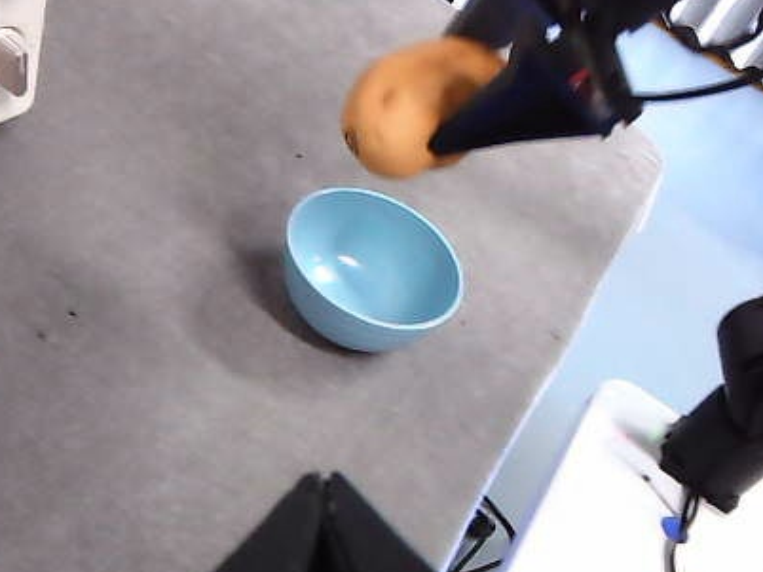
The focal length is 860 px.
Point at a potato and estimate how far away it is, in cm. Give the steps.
Position in the image: (418, 84)
Edge pixels: (382, 174), (446, 36)
Size in the image = √((446 − 382)² + (174 − 36)²) = 152 px
Physical size ≈ 7.0 cm
Depth = focal length × physical size ÷ size in the image = 860 × 7.0 ÷ 152 = 39.6 cm
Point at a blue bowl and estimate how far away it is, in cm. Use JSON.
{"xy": [372, 270], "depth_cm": 60.0}
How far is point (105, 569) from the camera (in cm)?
41.8
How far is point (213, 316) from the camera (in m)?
0.544
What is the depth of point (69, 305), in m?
0.510
